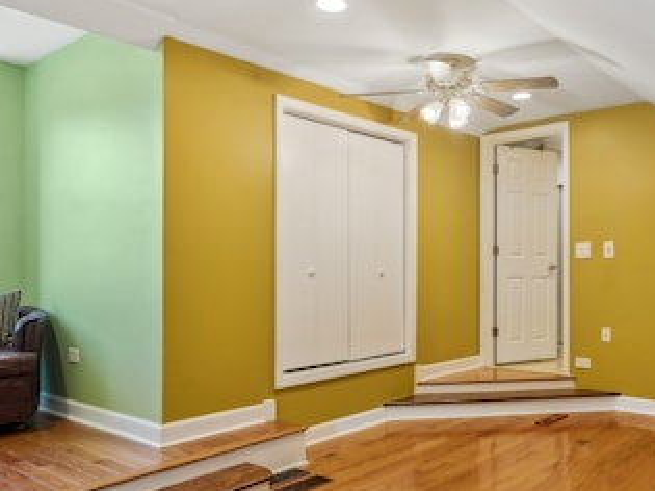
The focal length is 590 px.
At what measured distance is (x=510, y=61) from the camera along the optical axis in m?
3.72

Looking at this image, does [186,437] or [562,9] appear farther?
[186,437]

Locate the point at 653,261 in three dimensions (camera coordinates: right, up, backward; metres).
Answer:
(2.64, -0.12, -4.39)

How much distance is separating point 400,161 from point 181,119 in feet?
6.22

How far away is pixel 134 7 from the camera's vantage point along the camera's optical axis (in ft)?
10.6

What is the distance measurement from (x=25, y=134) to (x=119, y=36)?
1758 mm

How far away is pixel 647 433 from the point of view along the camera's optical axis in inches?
154

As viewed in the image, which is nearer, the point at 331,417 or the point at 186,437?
the point at 186,437

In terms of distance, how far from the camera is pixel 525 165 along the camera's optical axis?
18.3ft

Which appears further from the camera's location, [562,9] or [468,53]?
[468,53]

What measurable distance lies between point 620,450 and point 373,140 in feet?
9.40

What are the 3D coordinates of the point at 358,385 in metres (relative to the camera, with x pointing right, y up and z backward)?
(0.27, -1.06, -4.45)

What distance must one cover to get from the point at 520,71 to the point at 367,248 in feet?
5.65

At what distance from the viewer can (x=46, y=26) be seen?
4.09m

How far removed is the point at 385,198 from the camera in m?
4.71

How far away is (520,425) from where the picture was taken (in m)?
4.32

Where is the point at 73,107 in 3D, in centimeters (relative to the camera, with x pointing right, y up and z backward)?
(-168, 94, -435)

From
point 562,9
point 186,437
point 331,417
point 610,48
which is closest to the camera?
point 562,9

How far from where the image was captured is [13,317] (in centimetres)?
436

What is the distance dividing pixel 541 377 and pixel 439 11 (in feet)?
10.7

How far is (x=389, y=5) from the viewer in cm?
303

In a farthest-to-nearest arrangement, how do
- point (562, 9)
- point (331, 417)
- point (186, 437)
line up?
point (331, 417) > point (186, 437) > point (562, 9)

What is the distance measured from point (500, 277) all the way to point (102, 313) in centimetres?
340
